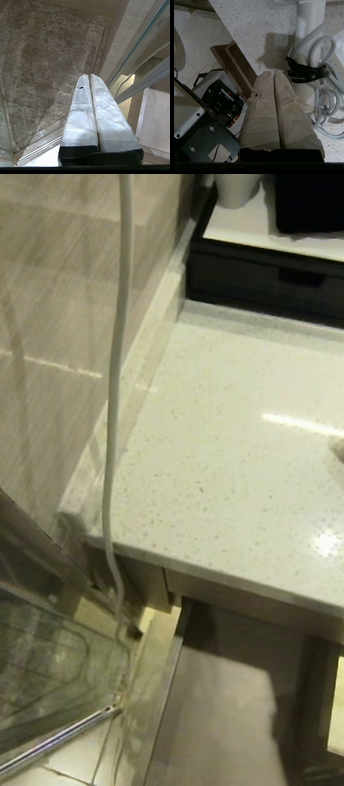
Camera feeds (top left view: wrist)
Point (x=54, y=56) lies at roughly 100.6 cm from the camera.
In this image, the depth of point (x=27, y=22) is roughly 106.1 cm.
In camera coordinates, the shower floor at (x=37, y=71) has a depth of 96.6 cm.
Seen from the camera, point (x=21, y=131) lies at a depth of 86.3 cm.
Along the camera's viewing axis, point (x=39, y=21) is 107.2 cm out.
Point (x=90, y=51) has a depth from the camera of 104.0 cm.
